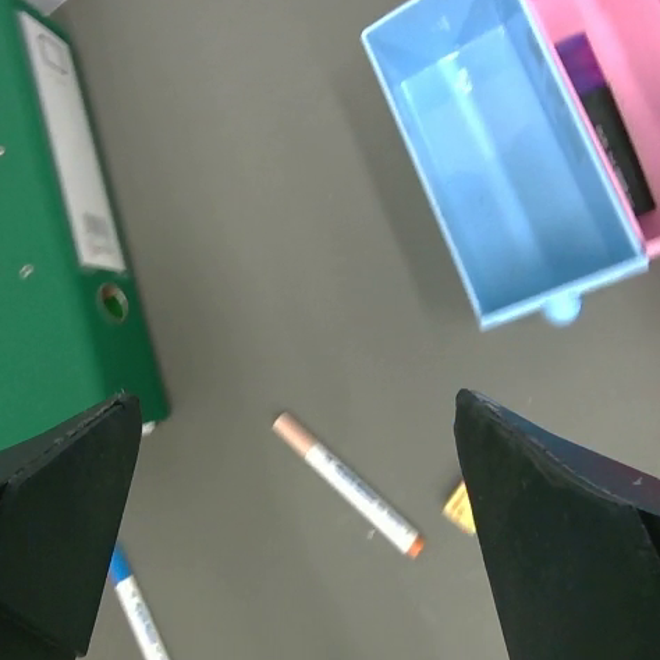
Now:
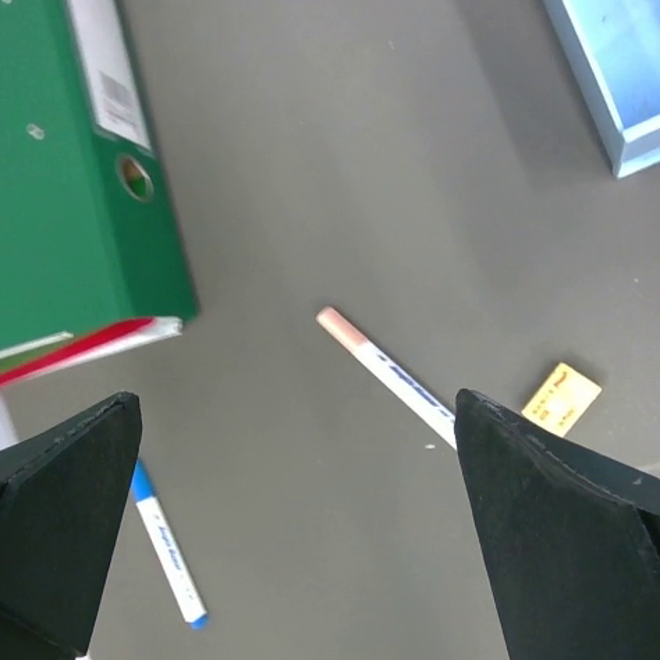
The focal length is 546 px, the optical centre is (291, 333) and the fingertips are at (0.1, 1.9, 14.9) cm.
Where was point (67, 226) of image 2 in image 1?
[54, 351]
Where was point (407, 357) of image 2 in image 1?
[349, 458]
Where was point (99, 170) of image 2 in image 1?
[82, 298]
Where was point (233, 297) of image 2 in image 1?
[201, 402]
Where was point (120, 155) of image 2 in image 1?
[101, 285]
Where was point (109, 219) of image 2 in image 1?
[90, 337]
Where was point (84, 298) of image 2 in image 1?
[65, 404]
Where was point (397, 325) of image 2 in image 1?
[339, 433]
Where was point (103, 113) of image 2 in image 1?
[85, 250]
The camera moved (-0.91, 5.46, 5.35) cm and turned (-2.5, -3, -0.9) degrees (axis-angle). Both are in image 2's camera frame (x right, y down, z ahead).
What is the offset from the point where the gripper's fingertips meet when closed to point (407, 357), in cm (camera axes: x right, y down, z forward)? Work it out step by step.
In image 1: (349, 458)
Lens distortion: small
Without the rotation = (349, 458) rotated by (2.5, 3, 0.9) degrees = (376, 435)
Parallax in y = 435 - 357 = 78 px
Pixels from centre = 435 - 333 = 102 px
Depth = (focal length * move down - pixels from centre * move ahead) / parallax = (546 * 5.46 - 102 * 5.35) / 78 = (2981.16 - 545.7) / 78 = 2435.46 / 78 = 31.2 cm
Right of the camera = (x - centre x) * depth / focal length = (407 - 291) * 31.2 / 546 = 6.6 cm
Down from the camera = (y - centre y) * depth / focal length = (357 - 333) * 31.2 / 546 = 1.4 cm
Offset = (right, down, depth) - fingertips = (6.6, 1.4, 31.2) - (0.1, 1.9, 14.9) = (6.5, -0.5, 16.3) cm
Between the fingers? no
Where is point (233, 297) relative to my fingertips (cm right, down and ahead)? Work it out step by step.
In image 1: (201, 402)
Lens distortion: small
Without the rotation = (201, 402) rotated by (2.5, 3, 0.9) degrees = (230, 376)
Parallax in y = 376 - 297 = 79 px
Pixels from centre = 376 - 333 = 43 px
Depth = (focal length * move down - pixels from centre * move ahead) / parallax = (546 * 5.46 - 43 * 5.35) / 79 = (2981.16 - 230.05) / 79 = 2751.11 / 79 = 34.8 cm
Right of the camera = (x - centre x) * depth / focal length = (233 - 291) * 34.8 / 546 = -3.7 cm
Down from the camera = (y - centre y) * depth / focal length = (297 - 333) * 34.8 / 546 = -2.3 cm
Offset = (right, down, depth) - fingertips = (-3.7, -2.3, 34.8) - (0.1, 1.9, 14.9) = (-3.8, -4.2, 19.9) cm
Between the fingers? no
